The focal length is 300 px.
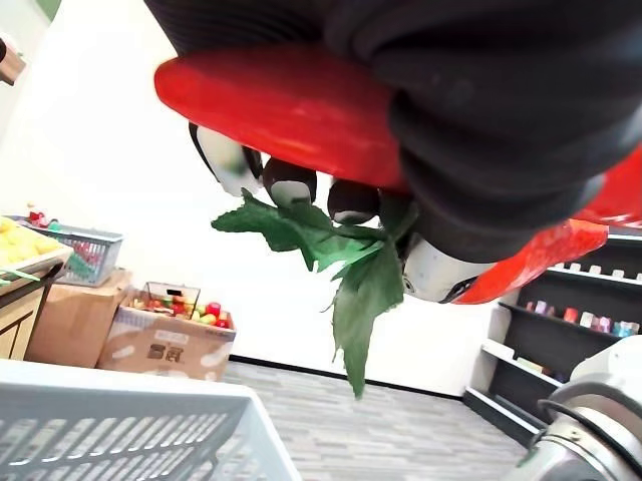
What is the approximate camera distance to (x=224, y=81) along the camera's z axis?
0.076 m

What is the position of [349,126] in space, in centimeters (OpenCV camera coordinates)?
(0.5, -3.1, 7.6)

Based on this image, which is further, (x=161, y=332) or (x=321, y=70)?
(x=161, y=332)

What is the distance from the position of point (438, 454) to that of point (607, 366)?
183.7cm

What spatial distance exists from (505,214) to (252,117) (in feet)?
0.213

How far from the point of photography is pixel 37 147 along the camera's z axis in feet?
5.821

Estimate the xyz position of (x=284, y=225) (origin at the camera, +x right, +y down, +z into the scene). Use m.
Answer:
(-0.017, -0.009, 0.116)

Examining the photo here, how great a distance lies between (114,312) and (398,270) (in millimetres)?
1759

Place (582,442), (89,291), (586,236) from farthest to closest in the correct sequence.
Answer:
(89,291)
(582,442)
(586,236)

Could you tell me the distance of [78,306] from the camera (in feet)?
4.473

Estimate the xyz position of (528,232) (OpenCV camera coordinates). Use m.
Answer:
(0.045, -0.004, 0.069)

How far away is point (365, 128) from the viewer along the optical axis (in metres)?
0.076

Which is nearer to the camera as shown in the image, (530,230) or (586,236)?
(530,230)

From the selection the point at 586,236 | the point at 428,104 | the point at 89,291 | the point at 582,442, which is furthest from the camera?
the point at 89,291

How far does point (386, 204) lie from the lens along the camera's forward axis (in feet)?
0.332

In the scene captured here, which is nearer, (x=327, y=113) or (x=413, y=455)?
(x=327, y=113)

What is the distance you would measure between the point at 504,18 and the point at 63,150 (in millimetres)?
2467

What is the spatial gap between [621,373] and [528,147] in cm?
33.0

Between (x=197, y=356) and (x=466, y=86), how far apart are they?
182.1 cm

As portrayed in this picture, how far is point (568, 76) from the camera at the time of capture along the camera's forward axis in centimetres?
4.5

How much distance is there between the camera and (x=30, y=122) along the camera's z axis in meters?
1.763

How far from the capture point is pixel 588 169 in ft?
0.178

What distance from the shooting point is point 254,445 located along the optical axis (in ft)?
0.926
